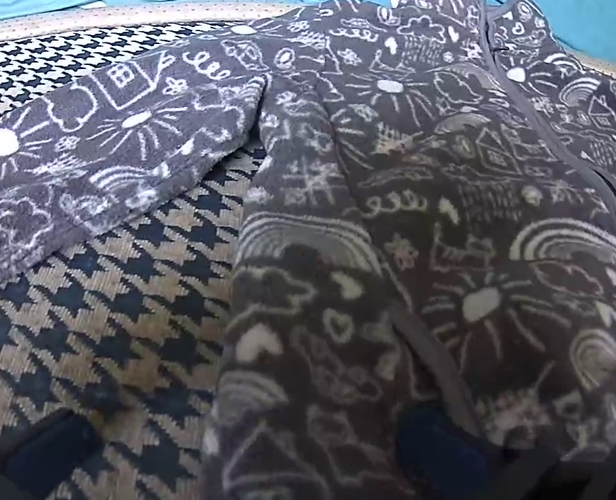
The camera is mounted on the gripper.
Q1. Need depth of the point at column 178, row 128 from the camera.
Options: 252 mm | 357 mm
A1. 252 mm

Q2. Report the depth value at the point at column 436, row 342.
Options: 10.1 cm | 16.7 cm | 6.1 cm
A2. 16.7 cm

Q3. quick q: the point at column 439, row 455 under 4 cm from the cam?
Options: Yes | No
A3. No

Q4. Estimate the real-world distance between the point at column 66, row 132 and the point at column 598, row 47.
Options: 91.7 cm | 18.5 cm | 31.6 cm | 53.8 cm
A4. 53.8 cm

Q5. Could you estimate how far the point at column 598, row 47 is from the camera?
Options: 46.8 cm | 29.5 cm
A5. 46.8 cm

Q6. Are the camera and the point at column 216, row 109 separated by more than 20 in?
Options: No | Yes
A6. No

